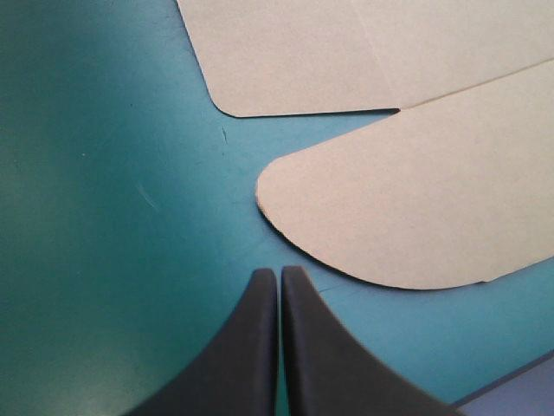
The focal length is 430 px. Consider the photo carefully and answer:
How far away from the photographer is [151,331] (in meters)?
0.209

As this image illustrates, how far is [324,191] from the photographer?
0.753 ft

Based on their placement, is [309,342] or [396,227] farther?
[396,227]

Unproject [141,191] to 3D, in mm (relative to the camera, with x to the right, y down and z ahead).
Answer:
(-72, 3, 233)

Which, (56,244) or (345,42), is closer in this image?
(56,244)

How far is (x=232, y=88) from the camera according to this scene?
0.831 feet

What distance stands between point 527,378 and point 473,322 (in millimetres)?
32

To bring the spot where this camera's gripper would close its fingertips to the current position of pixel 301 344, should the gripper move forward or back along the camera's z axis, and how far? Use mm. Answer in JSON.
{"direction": "back", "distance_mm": 41}

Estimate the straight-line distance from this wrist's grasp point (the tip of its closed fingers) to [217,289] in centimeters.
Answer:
10.1

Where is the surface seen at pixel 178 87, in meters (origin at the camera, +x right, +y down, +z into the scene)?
(-0.056, -0.059, 0.255)

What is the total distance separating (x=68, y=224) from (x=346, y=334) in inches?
7.52

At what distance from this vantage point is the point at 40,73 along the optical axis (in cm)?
26.1

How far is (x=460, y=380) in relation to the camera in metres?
0.198

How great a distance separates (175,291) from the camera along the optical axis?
0.215 meters

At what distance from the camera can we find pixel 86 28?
10.67 inches

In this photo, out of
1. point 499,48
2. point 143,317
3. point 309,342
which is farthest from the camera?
point 499,48

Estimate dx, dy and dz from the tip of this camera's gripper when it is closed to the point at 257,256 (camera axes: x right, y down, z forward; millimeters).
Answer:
(-10, 5, 99)

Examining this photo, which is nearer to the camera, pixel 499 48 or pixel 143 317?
pixel 143 317

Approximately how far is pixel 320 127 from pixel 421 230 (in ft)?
0.255

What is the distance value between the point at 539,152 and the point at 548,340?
0.096 metres

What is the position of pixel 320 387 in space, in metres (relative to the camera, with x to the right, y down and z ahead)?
(0.007, 0.030, 0.064)

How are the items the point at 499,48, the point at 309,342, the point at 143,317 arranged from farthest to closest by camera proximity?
the point at 499,48 > the point at 143,317 > the point at 309,342

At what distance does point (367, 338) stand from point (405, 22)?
0.614ft

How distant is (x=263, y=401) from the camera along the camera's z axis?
2.39 inches

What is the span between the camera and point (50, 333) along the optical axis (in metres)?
0.210

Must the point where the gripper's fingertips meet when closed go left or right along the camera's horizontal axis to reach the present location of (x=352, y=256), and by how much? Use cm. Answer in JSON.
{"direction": "right", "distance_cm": 3.9}

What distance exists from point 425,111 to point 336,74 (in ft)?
0.182
